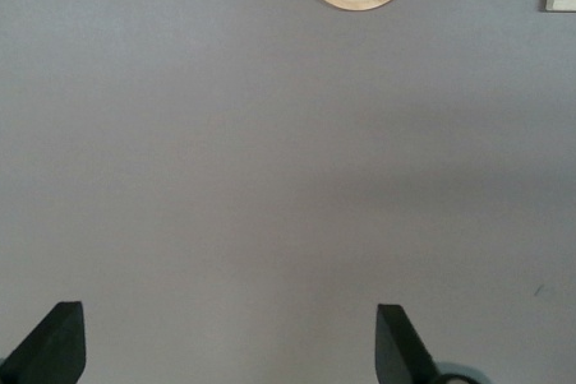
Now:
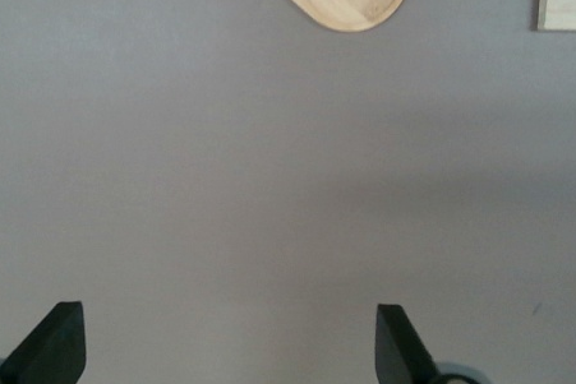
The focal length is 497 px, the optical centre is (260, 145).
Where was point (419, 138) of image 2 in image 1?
[424, 118]
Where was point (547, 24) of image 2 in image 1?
[555, 5]
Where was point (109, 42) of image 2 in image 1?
[115, 19]
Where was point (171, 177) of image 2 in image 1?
[176, 155]
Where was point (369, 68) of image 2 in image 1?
[376, 47]
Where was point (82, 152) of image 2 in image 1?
[87, 129]
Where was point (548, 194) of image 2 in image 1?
[553, 176]
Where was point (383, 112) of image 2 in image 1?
[389, 92]
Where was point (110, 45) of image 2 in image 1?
[116, 22]
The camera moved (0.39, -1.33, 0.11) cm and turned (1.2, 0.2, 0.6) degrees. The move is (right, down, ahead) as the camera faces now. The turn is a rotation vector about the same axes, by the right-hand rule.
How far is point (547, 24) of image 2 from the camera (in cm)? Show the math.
In image 1: (555, 5)
Lens distortion: small
Corrected for the turn = (555, 5) rotated by (-1.2, -0.2, -0.6) degrees = (550, 13)
Disparity in y = 13 - 24 = -11 px
Pixels from centre = 13 - 145 = -132 px
Depth = (focal length * move down - pixels from centre * move ahead) / disparity = (497 * (-1.33) - (-132) * 0.11) / (-11) = (-661.01 - (-14.52)) / (-11) = -646.49 / (-11) = 58.8 cm
